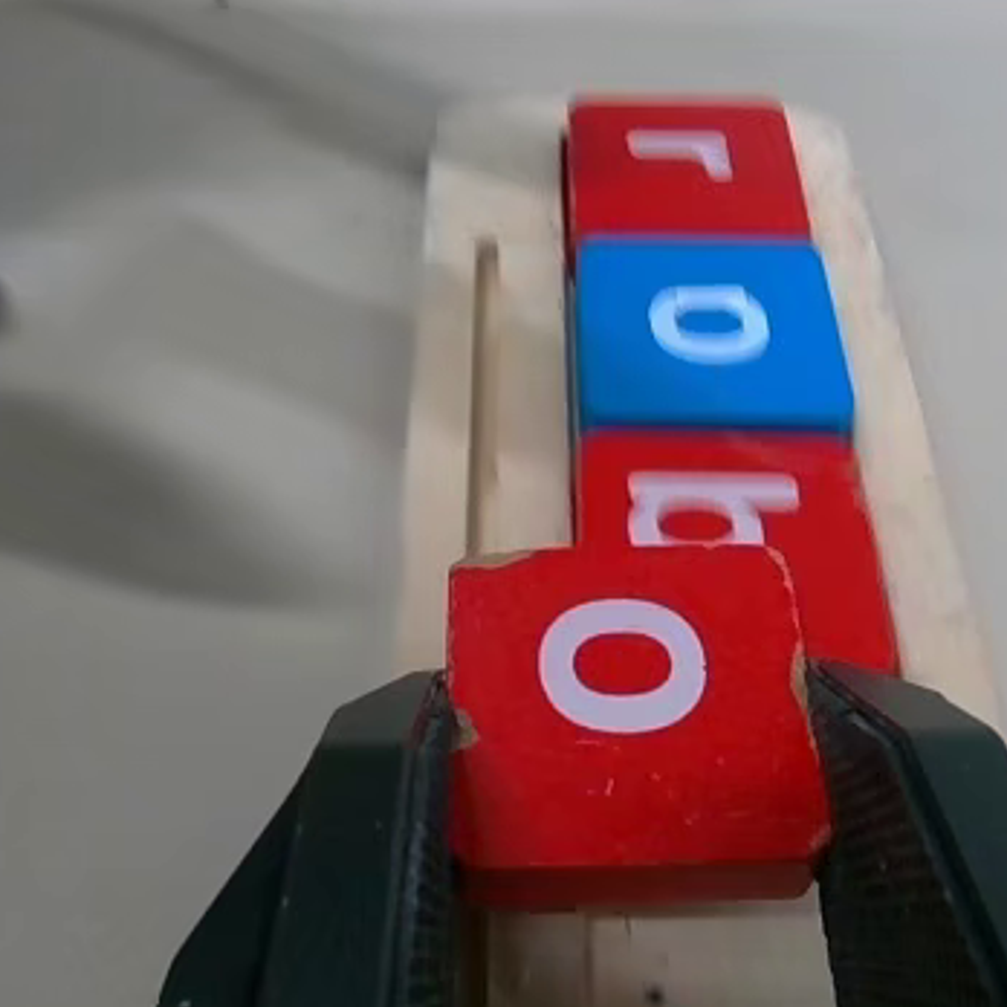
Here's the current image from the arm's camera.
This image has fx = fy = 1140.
Input: How much jaw opening does the red block at pixel (x=635, y=768) require? A rough figure will do.
Output: about 27 mm
Input: Does the blue tile measure less than 60 mm from side to side? Return a boolean.
Output: true
Input: Farther one, the blue tile or the red block at pixel (x=635, y=768)?
Output: the blue tile
Input: how far between the red block at pixel (x=635, y=768) and the blue tile at pixel (x=698, y=334)
A rough figure will do.
Output: about 64 mm
